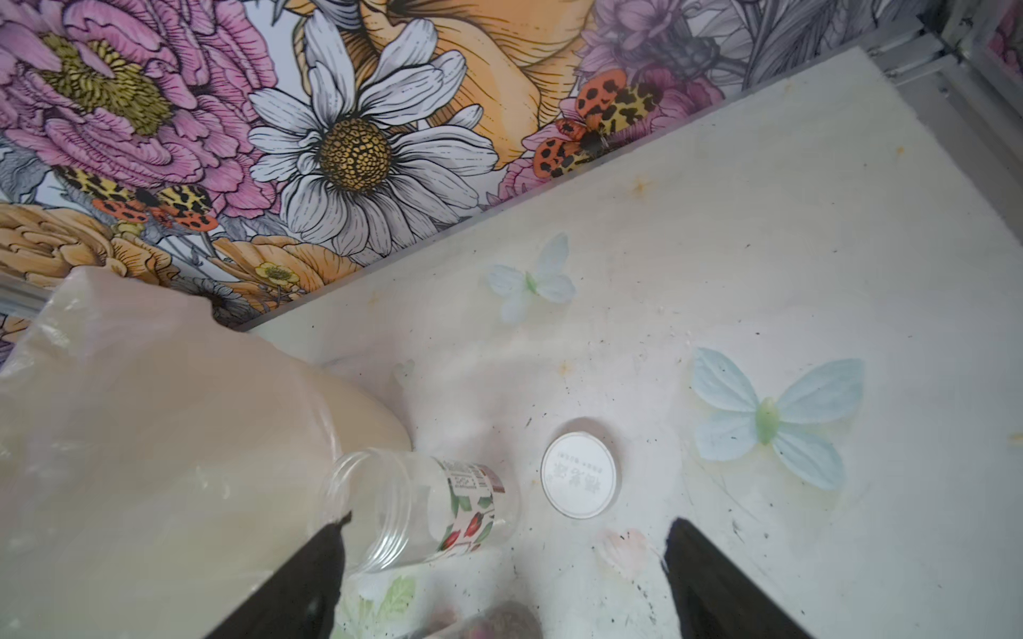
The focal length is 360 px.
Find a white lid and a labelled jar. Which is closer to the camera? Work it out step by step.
White lid: at (577, 469), depth ≈ 30.2 cm
Labelled jar: at (428, 507), depth ≈ 22.2 cm
Compare the depths: 22.2 < 30.2
Closer: labelled jar
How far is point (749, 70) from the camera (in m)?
0.377
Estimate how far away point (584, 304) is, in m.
0.367
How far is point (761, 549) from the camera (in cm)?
24.1
